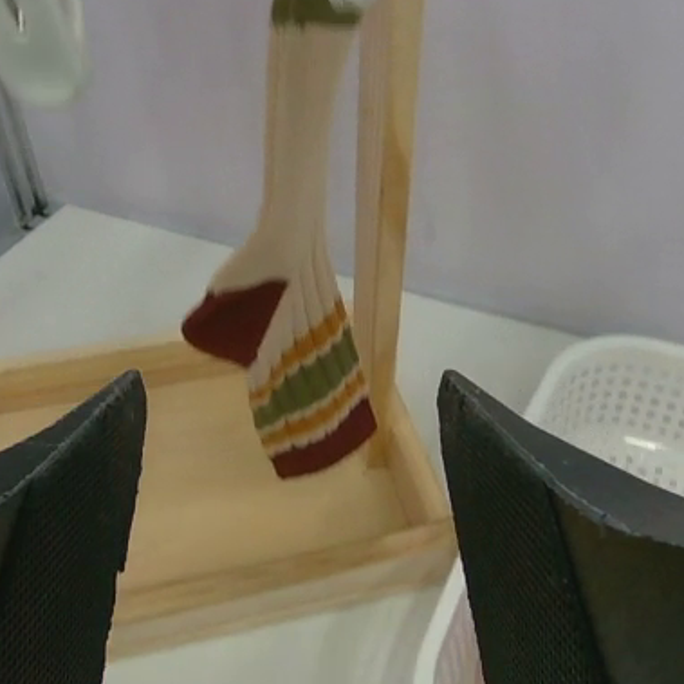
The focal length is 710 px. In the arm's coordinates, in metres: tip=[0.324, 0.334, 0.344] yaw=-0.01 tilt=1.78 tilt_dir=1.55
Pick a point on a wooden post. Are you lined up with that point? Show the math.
Wooden post: pixel (388, 129)
Where the gripper would land if lowered vertically: below the image
Gap right in the image ≈ 0.047 m
Gap up in the image ≈ 0.221 m
Image right, in the arm's axes = (cos(yaw), sin(yaw)) = (cos(-0.01), sin(-0.01)) = (1.000, -0.010)
Image up, in the arm's axes = (-sin(yaw), cos(yaw)) = (0.010, 1.000)
Move = gap right × image right + gap up × image up = 0.047 × (1.000, -0.010) + 0.221 × (0.010, 1.000) = (0.049, 0.221) m
New position = tip + move = (0.324, 0.334) + (0.049, 0.221) = (0.373, 0.555) m
Distance to move = √(0.049² + 0.221²) = 0.226 m
Lined up (within 0.02 m)? 0.226 ≥ 0.02, so no
